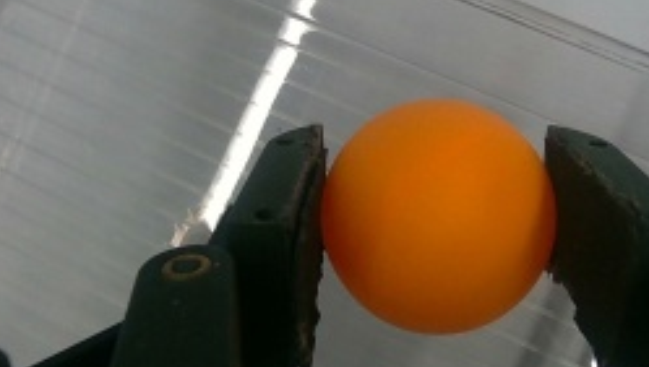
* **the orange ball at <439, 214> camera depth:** 0.07m.
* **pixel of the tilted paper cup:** Not visible.
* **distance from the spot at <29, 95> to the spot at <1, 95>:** 0.01m.
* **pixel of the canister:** Canister not found.
